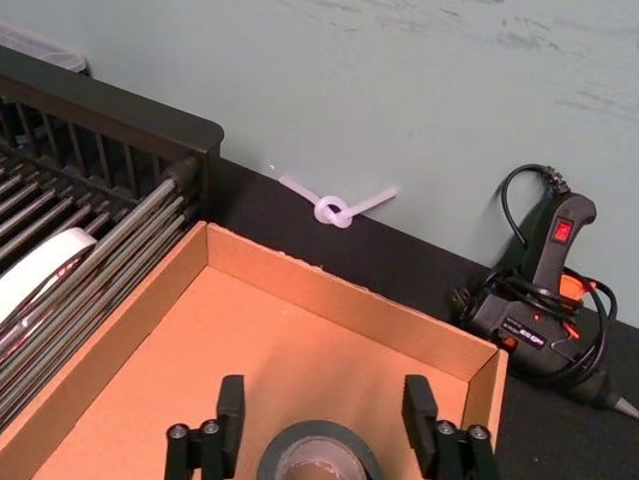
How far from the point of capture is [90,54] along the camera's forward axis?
416 mm

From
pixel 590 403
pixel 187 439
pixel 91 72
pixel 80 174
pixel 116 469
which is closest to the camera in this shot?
pixel 187 439

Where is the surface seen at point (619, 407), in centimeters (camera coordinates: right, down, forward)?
(18.4, 10.3, 28.9)

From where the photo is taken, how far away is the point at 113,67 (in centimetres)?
41.3

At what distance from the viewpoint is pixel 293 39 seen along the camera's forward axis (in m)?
0.322

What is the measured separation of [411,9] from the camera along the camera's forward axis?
0.909ft

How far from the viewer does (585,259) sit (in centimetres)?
32.7

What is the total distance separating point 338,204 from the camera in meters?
0.377

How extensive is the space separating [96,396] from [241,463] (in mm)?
87

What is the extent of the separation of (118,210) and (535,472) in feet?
1.028

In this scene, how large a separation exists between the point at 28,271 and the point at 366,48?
0.758 feet

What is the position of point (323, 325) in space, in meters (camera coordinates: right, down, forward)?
(0.002, 0.056, 0.306)

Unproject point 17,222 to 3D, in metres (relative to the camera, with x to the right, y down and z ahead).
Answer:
(-0.207, -0.012, 0.316)

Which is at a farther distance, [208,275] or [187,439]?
[208,275]

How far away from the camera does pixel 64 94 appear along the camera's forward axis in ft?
0.973

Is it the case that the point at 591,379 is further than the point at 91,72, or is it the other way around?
the point at 91,72

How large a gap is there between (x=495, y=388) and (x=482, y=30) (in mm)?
197

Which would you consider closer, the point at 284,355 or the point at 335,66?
the point at 284,355

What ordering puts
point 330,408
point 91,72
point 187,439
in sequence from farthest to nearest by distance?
1. point 91,72
2. point 330,408
3. point 187,439

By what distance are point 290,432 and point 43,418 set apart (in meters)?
0.115

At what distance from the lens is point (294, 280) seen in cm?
30.0

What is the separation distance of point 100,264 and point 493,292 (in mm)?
225

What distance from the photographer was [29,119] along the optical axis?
0.331 m
